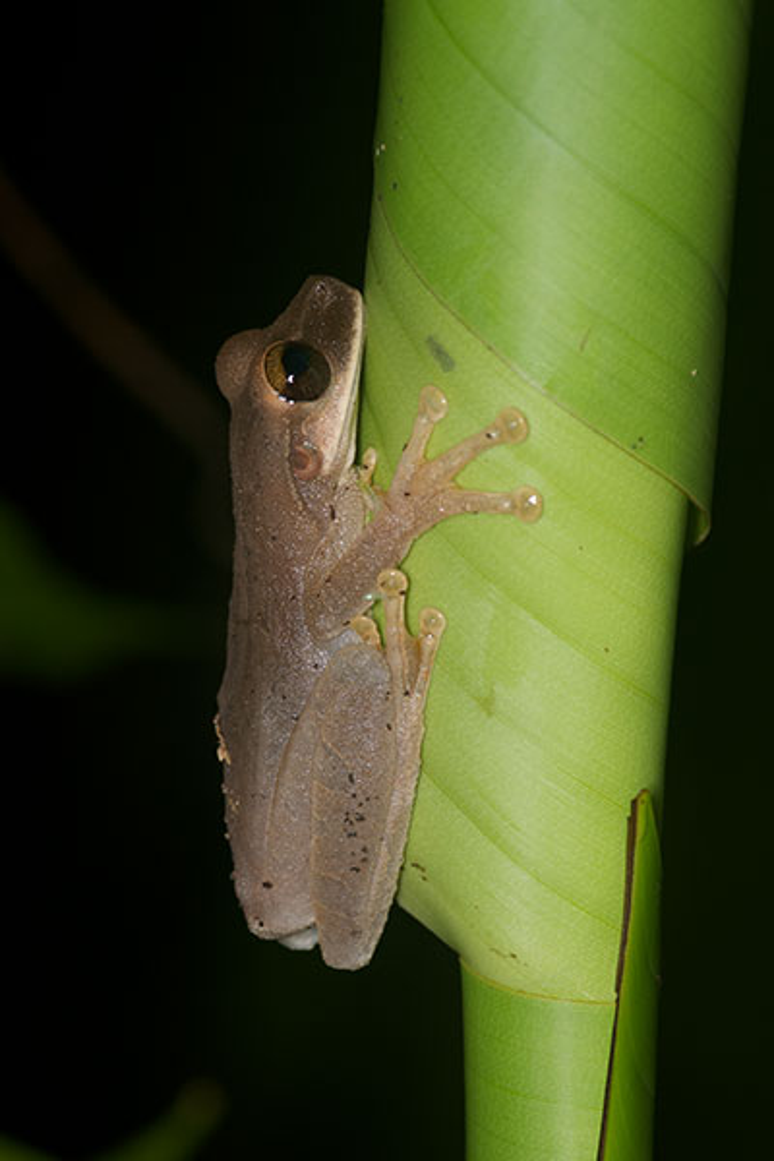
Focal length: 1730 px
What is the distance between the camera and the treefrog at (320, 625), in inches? 4.2in
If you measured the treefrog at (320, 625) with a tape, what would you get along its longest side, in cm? 4.1cm
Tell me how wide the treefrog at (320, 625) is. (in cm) 1.3cm
